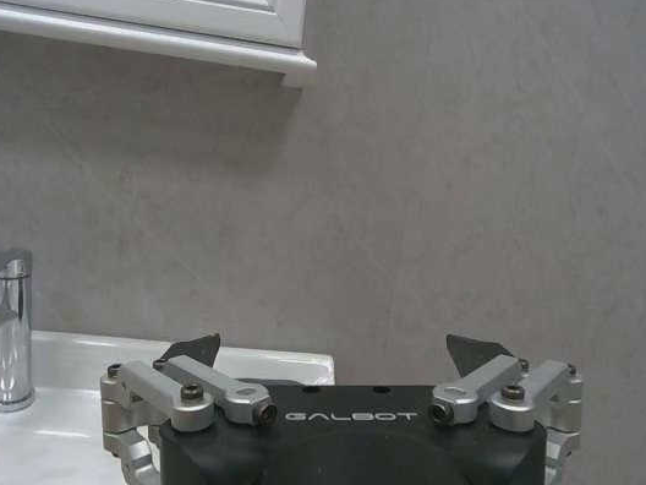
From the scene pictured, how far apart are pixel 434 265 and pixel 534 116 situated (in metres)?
0.251

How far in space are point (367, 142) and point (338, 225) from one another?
12.1 centimetres

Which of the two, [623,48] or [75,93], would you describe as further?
[623,48]

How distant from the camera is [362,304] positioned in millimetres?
694

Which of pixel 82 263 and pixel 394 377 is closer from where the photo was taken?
pixel 82 263

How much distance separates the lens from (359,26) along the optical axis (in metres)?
0.624

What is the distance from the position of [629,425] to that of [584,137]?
1.501 feet

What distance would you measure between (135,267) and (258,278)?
6.55 inches

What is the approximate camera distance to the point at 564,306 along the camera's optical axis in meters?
0.723

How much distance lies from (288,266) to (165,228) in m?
0.173

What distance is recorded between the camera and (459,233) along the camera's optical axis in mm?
690

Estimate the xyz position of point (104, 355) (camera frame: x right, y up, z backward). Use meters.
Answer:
(-0.290, -0.150, -0.625)

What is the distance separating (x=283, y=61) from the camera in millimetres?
514

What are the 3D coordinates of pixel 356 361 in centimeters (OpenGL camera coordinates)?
(4.9, -17.6, -71.1)

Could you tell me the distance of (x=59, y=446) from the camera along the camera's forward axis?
21.05 inches

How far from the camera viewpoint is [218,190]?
2.080 ft

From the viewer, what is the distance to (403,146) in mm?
660

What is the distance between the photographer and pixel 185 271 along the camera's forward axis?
646 mm

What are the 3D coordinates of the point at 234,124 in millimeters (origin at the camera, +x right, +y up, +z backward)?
(-117, 156, -622)

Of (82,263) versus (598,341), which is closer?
(82,263)

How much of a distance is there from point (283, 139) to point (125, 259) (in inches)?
10.45
